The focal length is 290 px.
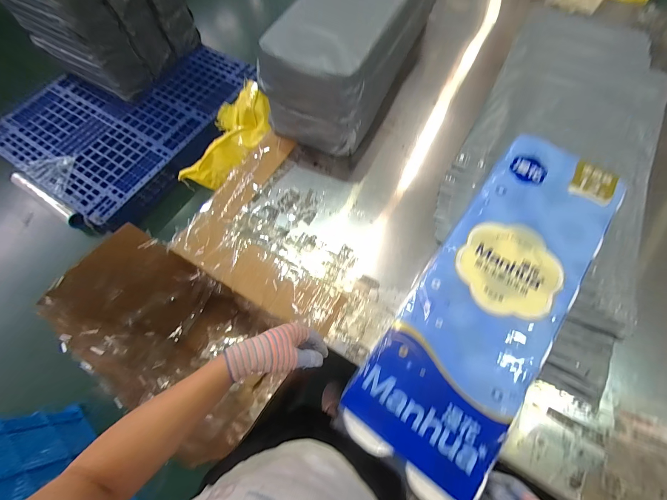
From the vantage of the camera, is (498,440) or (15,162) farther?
(15,162)

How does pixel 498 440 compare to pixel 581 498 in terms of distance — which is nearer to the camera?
pixel 498 440

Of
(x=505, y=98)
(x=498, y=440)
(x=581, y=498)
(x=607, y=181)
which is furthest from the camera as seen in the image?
(x=505, y=98)

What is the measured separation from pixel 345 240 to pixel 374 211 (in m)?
0.100

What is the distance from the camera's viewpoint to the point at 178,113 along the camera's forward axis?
67.83 inches

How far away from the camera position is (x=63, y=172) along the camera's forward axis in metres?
1.541

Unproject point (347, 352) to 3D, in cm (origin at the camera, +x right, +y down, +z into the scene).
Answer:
(2.7, 19.2, 53.4)

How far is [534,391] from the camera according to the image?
1.631ft

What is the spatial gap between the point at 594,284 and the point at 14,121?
9.132 feet

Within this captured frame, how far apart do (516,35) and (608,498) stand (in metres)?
1.136

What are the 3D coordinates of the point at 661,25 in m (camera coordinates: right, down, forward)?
(1.013, -0.694, 0.880)

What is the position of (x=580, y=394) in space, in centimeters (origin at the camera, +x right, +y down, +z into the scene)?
(42.5, 24.9, 49.1)

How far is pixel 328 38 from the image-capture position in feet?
1.803

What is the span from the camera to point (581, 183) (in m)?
0.514

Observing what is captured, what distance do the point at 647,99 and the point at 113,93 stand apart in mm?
2503

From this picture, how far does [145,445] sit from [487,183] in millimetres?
637

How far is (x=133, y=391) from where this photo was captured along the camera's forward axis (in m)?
0.489

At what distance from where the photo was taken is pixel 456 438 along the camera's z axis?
1.270 ft

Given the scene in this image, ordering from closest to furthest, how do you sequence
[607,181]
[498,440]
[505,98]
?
[498,440] → [607,181] → [505,98]

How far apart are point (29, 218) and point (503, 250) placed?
2.286m

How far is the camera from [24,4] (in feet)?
4.822

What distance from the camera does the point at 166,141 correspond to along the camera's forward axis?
161.4cm

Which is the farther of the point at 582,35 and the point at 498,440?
the point at 582,35
